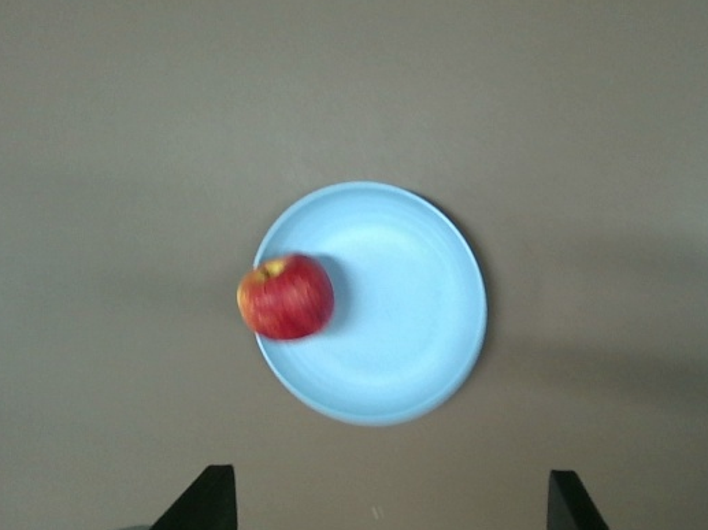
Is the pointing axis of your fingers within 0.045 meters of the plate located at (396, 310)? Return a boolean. true
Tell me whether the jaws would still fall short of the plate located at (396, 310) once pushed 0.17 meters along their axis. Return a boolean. true
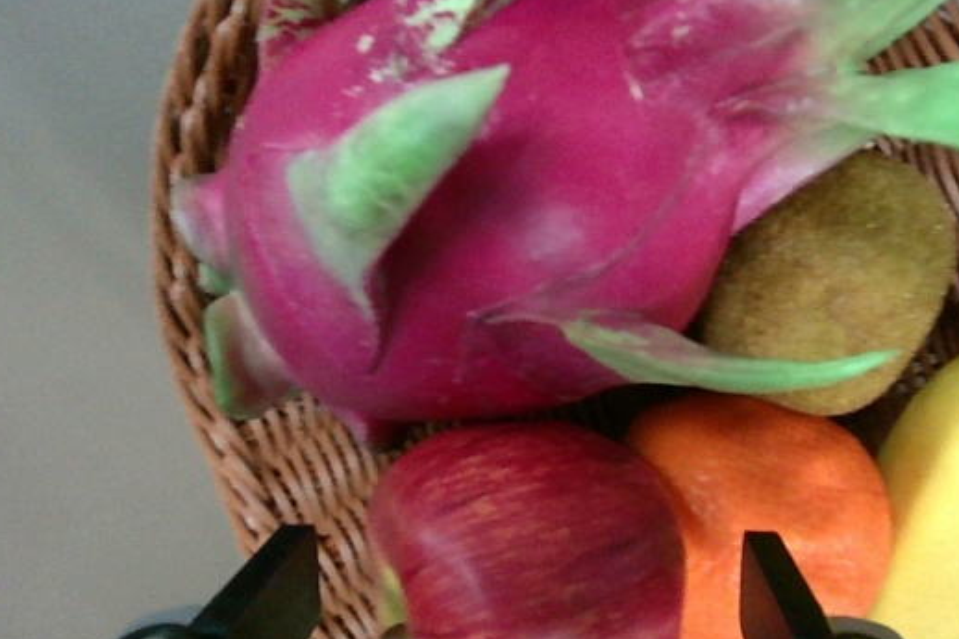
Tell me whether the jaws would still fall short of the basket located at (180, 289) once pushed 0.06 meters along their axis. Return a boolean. false
